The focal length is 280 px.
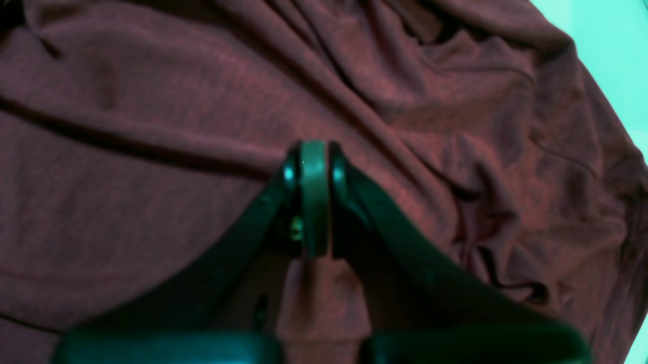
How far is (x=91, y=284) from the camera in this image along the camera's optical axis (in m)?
0.105

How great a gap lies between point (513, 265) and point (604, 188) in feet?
0.278

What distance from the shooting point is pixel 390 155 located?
13.6 cm

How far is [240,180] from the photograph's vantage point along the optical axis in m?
0.122

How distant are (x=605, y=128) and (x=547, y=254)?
0.091 meters

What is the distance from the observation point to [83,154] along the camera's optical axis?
0.111 meters

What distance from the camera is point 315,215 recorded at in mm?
90

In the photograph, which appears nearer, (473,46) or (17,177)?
(17,177)

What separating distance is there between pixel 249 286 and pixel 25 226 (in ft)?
0.346

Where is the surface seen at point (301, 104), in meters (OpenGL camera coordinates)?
(-0.011, 0.037, -0.132)

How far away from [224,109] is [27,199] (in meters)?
0.082

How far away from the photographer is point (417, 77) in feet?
0.458

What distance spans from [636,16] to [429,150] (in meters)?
0.211

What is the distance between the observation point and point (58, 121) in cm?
10.8

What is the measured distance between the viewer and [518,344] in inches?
1.43

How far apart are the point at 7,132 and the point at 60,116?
2.2 cm

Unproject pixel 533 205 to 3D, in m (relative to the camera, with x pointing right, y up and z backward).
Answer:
(0.115, -0.012, -0.152)

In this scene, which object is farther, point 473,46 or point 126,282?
point 473,46

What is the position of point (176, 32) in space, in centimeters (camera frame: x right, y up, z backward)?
(-6.7, 6.8, -12.5)

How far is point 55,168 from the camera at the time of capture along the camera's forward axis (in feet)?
0.353
